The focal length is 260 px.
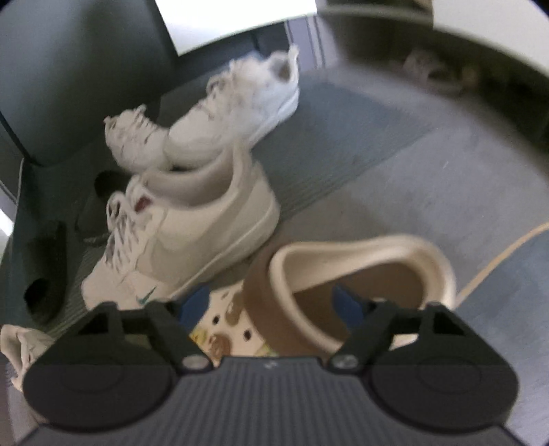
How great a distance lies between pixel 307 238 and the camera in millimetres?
284

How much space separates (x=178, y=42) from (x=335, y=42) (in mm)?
456

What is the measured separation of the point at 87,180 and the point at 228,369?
72.5cm

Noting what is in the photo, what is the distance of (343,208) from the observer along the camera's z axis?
0.299m

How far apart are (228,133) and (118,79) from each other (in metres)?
0.574

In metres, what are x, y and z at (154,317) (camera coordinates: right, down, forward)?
(-0.042, 0.032, 0.077)

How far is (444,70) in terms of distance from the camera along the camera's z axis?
0.447 metres

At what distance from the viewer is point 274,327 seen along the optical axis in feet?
0.450

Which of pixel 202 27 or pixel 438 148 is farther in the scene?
pixel 202 27

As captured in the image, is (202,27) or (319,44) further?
(319,44)

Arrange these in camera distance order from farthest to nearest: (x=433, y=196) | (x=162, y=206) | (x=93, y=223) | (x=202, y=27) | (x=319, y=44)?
(x=319, y=44)
(x=202, y=27)
(x=93, y=223)
(x=433, y=196)
(x=162, y=206)

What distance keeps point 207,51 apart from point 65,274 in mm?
755

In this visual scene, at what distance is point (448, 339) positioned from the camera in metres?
0.061

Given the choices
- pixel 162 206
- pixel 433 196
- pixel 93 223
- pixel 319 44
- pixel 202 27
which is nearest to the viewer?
pixel 162 206

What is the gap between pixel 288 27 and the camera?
0.551 m

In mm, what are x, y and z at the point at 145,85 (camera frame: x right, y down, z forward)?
(-422, -452, 652)

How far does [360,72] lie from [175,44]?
1.581ft

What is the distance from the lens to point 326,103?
1.561 feet

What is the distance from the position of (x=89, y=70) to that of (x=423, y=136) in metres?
0.902

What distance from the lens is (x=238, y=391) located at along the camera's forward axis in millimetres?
51

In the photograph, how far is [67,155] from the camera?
0.637m

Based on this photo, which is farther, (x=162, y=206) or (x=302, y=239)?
(x=302, y=239)

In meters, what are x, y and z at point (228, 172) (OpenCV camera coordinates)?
(-0.048, -0.052, 0.244)
